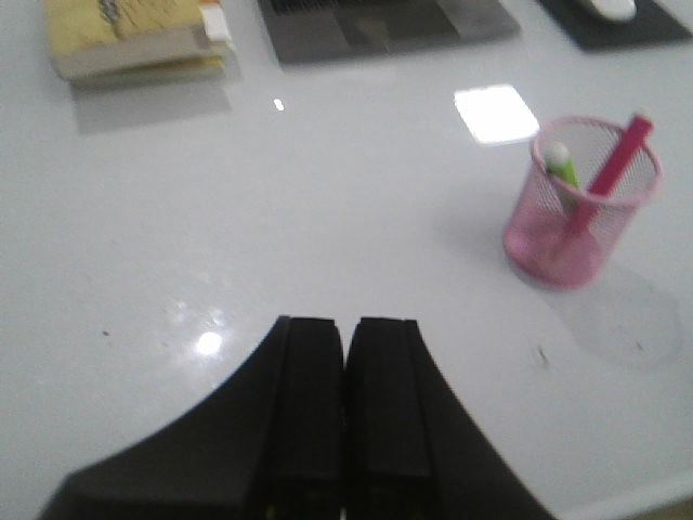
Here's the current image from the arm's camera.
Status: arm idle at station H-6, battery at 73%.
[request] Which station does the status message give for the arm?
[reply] H-6
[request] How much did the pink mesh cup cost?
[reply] Can't tell from the photo.
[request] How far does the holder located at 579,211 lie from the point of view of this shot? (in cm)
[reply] I'd estimate 36.4 cm.
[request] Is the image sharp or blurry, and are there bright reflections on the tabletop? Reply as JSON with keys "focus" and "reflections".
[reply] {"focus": "blurry", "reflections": true}
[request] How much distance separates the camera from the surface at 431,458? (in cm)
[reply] Estimated at 7.4 cm.
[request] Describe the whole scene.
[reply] A pale, glossy tabletop is seen from above, with a pink mesh cup holding a few pen-like items on the right. Along the far edge are a yellowish stack that looks like books, part of a grey laptop, and a dark mat with a pale rounded object on it. Black gripper fingers reach in from the bottom.
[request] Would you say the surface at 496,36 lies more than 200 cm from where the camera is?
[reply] no
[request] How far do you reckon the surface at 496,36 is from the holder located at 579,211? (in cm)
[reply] ~36.9 cm
